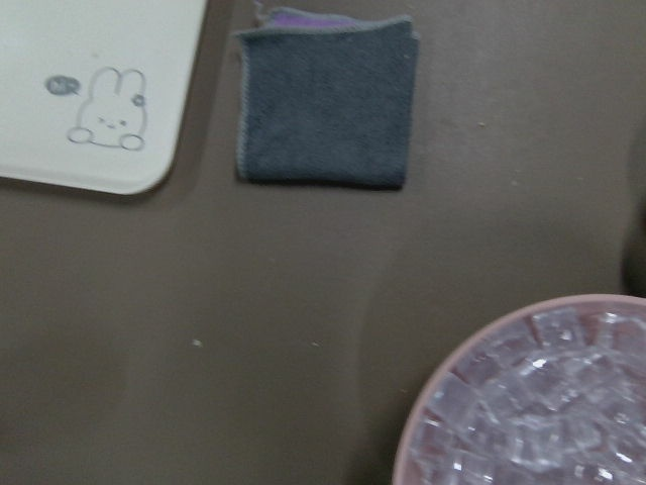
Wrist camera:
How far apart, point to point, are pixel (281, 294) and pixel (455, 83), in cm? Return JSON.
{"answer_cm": 20.0}
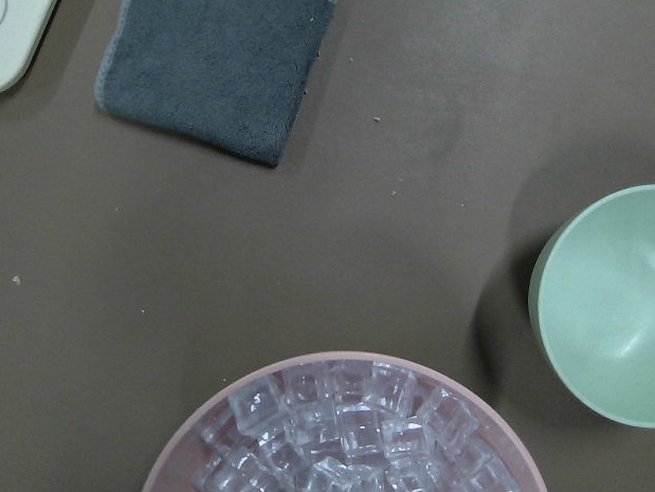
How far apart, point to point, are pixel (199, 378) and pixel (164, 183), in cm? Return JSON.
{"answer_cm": 13.0}
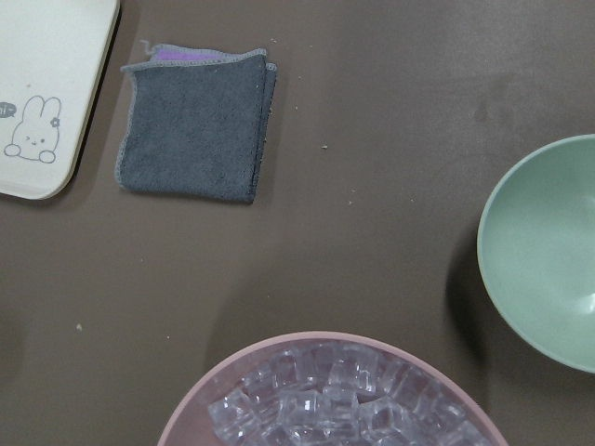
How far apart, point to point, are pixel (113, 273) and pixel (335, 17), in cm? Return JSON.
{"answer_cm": 28.6}
